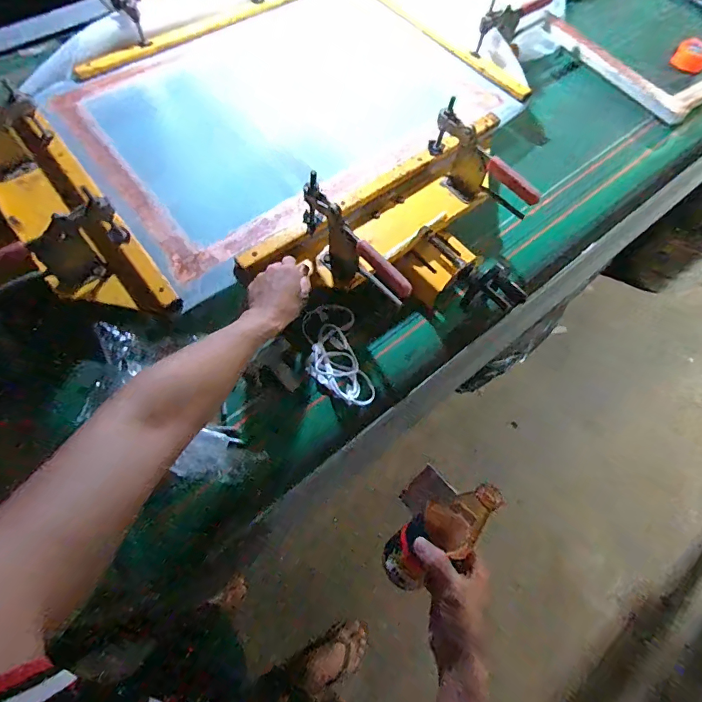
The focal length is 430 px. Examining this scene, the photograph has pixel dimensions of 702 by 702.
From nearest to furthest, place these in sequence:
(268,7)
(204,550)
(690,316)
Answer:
(204,550) → (268,7) → (690,316)

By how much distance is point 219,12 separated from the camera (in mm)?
955

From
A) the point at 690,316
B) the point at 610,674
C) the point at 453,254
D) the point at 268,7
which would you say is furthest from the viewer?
the point at 690,316

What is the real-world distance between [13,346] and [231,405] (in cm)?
36.4

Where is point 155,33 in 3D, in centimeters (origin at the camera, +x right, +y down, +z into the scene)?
(-41.2, -67.1, 90.1)

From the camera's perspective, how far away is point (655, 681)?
124.6 centimetres

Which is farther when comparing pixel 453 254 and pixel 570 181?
pixel 570 181

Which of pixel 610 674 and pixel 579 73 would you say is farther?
pixel 610 674

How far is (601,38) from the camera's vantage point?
1145 millimetres

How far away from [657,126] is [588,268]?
0.426m

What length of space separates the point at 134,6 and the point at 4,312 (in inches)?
26.34

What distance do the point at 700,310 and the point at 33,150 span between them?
7.105 ft

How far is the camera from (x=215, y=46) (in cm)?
97.5

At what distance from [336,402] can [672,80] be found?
1.213 m

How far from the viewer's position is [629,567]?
57.72 inches

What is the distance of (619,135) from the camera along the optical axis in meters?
0.943

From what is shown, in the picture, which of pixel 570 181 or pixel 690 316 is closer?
pixel 570 181

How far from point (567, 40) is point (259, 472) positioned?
1.223 m

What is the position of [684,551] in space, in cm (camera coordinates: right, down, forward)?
(112.6, 67.5, 144.0)

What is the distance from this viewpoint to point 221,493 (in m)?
0.609

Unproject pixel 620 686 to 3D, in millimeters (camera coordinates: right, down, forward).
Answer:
(786, 978, 1243)

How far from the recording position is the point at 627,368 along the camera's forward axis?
1813 mm

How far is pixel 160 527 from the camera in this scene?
57.1 cm
